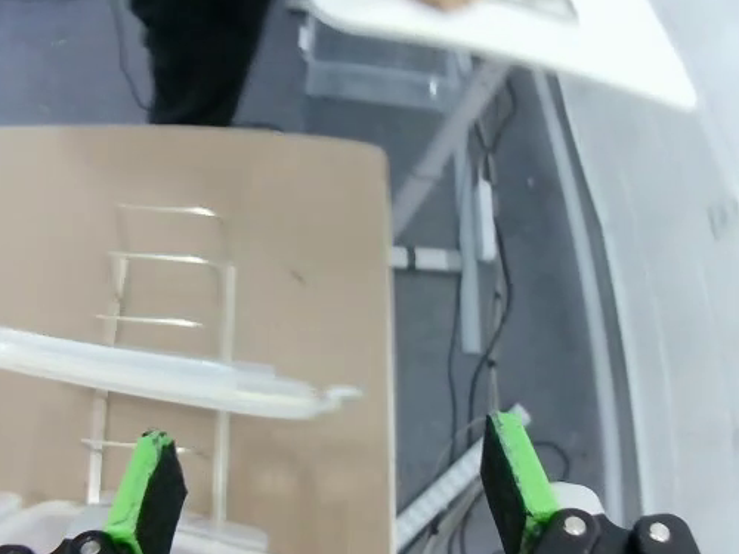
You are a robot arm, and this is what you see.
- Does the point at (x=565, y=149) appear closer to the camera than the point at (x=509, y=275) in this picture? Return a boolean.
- false
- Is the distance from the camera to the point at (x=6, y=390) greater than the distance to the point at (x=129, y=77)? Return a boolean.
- false
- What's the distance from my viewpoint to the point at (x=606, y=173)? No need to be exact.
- 6 ft
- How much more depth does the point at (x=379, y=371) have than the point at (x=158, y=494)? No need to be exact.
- 1 ft
